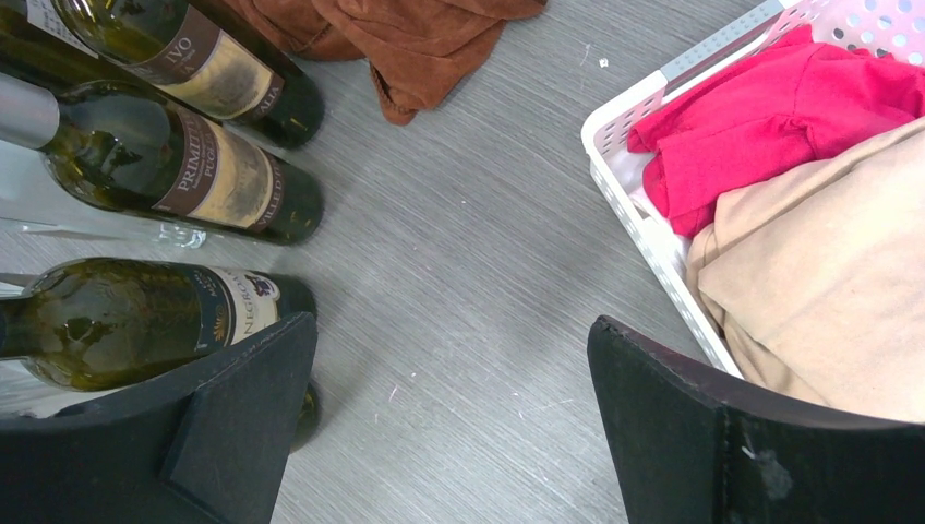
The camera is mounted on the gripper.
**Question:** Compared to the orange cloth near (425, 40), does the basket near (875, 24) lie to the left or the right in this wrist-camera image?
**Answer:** right

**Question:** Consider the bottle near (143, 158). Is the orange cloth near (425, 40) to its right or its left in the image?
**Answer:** right

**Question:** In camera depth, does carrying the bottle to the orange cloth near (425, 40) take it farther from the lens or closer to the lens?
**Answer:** farther

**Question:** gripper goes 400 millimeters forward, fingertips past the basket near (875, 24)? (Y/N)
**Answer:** Y

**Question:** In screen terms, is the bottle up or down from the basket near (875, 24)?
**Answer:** down

